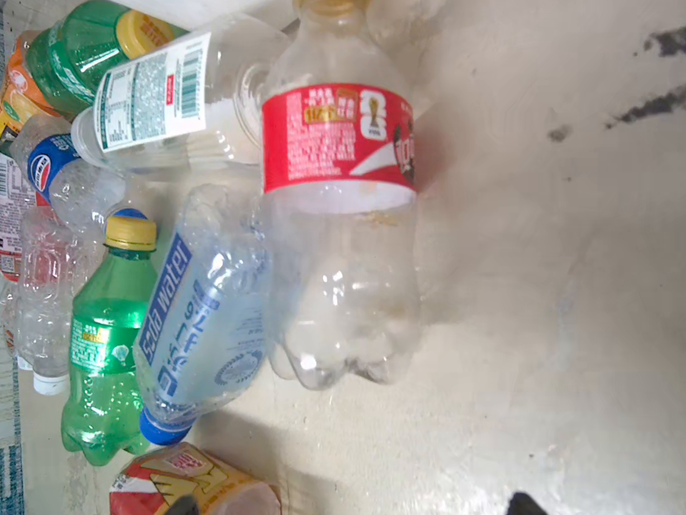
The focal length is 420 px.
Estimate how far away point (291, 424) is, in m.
0.236
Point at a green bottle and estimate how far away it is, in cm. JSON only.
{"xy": [98, 428], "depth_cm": 28.4}
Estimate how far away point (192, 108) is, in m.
0.181
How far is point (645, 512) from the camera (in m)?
0.133
